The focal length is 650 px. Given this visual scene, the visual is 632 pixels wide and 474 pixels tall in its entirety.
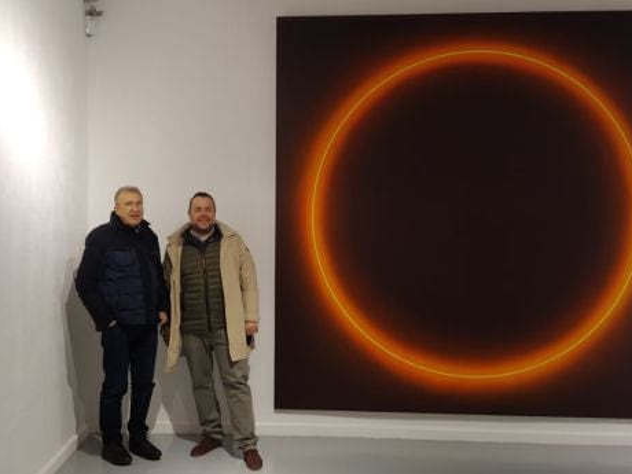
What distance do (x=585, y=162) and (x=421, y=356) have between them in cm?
144

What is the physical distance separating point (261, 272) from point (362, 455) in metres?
1.17

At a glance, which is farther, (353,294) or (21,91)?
(353,294)

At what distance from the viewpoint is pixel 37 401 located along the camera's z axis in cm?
308

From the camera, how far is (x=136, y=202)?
327 centimetres

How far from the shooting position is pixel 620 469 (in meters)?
3.43

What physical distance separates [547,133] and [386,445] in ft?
6.54

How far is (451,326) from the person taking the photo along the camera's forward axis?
3.75m

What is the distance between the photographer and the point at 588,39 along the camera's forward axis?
3.68 metres

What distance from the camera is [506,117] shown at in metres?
3.71

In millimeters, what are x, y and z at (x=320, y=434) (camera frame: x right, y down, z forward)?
(27, 1169, 3819)

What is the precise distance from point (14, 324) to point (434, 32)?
270cm

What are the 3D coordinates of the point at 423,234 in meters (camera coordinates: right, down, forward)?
(0.62, -0.02, 3.75)

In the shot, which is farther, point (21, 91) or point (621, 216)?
point (621, 216)

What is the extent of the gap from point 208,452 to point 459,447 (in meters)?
1.42

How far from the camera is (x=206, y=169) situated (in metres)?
3.81

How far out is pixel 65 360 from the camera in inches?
136

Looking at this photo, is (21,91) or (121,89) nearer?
(21,91)

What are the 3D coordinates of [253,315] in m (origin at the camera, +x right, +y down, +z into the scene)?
(-0.34, 0.42, 3.45)

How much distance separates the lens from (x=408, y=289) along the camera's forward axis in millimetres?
3766

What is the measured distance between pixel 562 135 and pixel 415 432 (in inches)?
74.9
